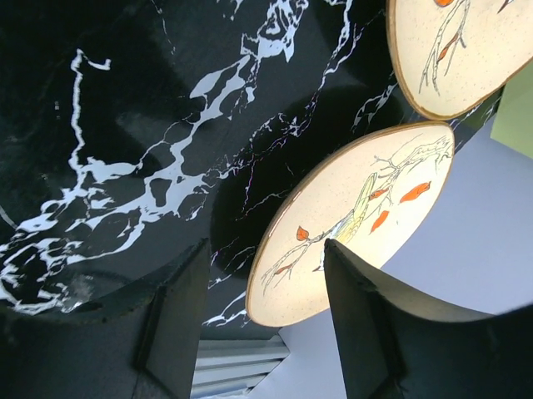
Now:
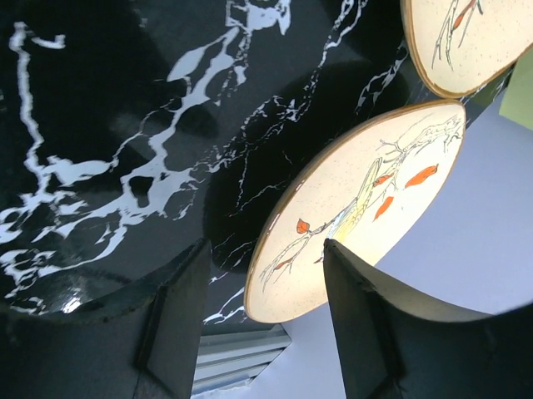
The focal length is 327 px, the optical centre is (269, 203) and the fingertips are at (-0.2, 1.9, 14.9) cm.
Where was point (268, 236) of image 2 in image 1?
[269, 241]
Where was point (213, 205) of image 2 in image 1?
[221, 209]
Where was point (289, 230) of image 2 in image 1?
[289, 237]
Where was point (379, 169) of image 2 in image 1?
[374, 183]
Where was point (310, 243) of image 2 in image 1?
[309, 250]
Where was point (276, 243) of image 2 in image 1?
[277, 249]
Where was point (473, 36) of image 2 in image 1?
[458, 66]
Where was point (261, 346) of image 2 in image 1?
[260, 354]
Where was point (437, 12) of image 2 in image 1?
[423, 46]
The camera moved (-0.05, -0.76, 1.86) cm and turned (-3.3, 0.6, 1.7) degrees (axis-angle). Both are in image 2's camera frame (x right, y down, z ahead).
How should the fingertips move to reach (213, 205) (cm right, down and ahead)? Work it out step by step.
In image 1: (221, 209)
Lens distortion: small
Corrected for the turn = (221, 209) rotated by (3.3, -0.6, -1.7) degrees = (217, 192)
Shift in y = 192 - 205 = -13 px
Pixels from centre = 192 - 203 = -11 px
Depth = (focal length · move down - pixels from centre · move ahead) / shift = (327 · (-0.76) - (-11) · 1.86) / (-13) = (-248.52 - (-20.46)) / (-13) = -228.06 / (-13) = 17.5 cm
Right of the camera = (x - centre x) · depth / focal length = (213 - 269) · 17.5 / 327 = -3.0 cm
Down from the camera = (y - centre y) · depth / focal length = (205 - 203) · 17.5 / 327 = 0.1 cm
Offset = (right, down, depth) - fingertips = (-3.0, 0.1, 17.5) - (-0.2, 1.9, 14.9) = (-2.8, -1.8, 2.6) cm
If I closed now, would that point be between the fingertips? no
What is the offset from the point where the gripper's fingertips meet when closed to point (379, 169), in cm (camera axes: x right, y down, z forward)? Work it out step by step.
In image 1: (374, 183)
Lens distortion: small
Corrected for the turn = (374, 183) rotated by (3.3, -0.6, -1.7) degrees = (370, 161)
Shift in x = 370 - 379 = -9 px, too small to triangulate
Estimated depth ≈ 21.6 cm
Right of the camera = (x - centre x) · depth / focal length = (379 - 269) · 21.6 / 327 = 7.3 cm
Down from the camera = (y - centre y) · depth / focal length = (169 - 203) · 21.6 / 327 = -2.2 cm
Offset = (right, down, depth) - fingertips = (7.3, -2.2, 21.6) - (-0.2, 1.9, 14.9) = (7.5, -4.1, 6.7) cm
If I closed now, would that point be between the fingertips? no
